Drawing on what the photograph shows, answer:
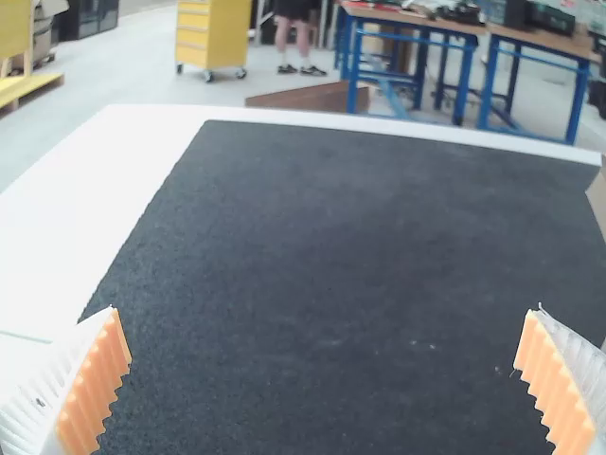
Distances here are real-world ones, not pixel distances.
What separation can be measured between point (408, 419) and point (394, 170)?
0.498 meters

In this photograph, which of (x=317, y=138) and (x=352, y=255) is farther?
(x=317, y=138)

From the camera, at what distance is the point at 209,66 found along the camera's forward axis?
14.135 ft

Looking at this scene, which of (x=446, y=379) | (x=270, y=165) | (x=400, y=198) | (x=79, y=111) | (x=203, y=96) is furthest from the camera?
(x=203, y=96)

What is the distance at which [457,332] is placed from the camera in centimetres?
44.8

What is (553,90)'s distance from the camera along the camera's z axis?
606.8 centimetres

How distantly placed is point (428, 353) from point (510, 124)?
325.3cm

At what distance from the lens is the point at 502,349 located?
0.429 m

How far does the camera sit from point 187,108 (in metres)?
1.005

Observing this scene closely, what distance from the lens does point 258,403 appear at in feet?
1.156

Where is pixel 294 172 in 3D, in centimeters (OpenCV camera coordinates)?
(-4.4, -9.1, 74.0)

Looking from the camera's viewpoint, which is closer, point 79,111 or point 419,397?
point 419,397

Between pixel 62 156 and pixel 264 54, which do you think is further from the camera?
pixel 264 54

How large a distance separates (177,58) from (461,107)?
9.385 feet

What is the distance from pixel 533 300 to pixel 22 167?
2.893 metres

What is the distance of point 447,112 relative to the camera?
4128 mm

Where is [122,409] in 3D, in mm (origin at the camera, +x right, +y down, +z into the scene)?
(-144, 122, 326)

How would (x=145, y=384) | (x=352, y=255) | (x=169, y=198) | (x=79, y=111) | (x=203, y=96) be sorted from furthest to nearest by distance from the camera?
(x=203, y=96) → (x=79, y=111) → (x=169, y=198) → (x=352, y=255) → (x=145, y=384)

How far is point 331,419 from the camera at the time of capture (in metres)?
0.346

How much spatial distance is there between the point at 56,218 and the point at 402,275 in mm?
414

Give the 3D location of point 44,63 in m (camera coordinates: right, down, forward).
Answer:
(-3.526, -2.165, 5.289)

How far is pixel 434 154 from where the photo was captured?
880 mm

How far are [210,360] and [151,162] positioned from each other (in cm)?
44.0
